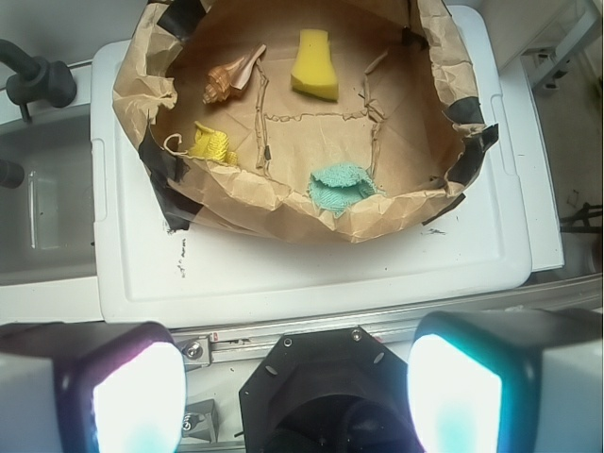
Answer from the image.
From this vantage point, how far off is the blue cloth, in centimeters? around 28 centimeters
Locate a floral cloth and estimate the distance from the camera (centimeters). can't see any floral cloth
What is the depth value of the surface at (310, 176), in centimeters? around 29 centimeters
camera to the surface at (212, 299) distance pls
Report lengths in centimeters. around 30 centimeters
